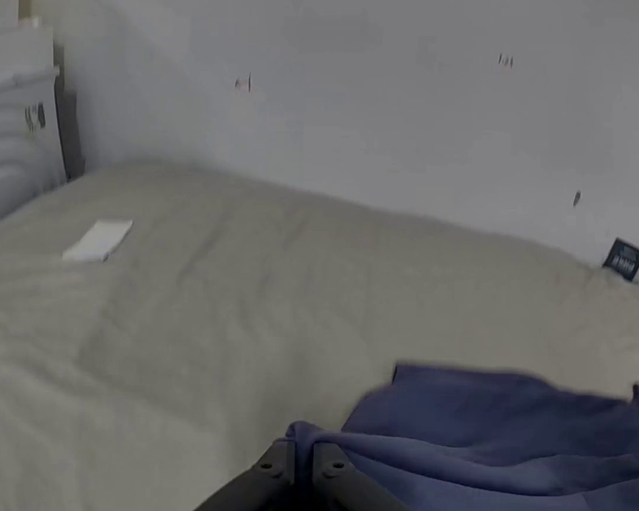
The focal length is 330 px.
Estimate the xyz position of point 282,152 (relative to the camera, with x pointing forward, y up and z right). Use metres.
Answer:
(0.891, 0.285, -0.099)

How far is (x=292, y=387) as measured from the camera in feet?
1.108

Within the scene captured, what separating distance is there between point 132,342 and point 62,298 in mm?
154

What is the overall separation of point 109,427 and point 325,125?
80.4 cm

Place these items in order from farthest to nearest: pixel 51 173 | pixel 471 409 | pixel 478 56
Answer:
pixel 51 173
pixel 478 56
pixel 471 409

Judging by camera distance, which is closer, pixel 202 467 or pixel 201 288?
pixel 202 467

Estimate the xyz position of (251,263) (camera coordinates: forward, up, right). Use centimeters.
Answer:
(53.1, -1.2, -11.0)

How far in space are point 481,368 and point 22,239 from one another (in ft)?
2.712

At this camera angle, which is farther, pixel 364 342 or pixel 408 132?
pixel 408 132

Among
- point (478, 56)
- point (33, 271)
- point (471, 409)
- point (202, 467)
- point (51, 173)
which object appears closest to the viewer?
point (202, 467)

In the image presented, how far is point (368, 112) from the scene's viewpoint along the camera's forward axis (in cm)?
80.0

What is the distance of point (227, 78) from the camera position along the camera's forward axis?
0.808 m

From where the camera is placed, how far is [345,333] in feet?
1.398

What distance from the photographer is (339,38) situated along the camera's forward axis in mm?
719

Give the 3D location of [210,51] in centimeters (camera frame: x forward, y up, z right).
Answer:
(77.3, 56.2, -28.4)

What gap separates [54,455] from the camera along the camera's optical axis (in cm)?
20.8

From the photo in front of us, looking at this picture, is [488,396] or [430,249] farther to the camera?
[430,249]

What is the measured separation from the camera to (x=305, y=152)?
882 mm

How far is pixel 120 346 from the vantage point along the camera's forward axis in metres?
0.336

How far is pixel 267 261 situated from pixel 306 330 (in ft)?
0.546

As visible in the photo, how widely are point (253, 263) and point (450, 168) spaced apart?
1.955 feet

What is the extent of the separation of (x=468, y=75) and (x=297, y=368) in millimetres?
780

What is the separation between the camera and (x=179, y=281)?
459mm
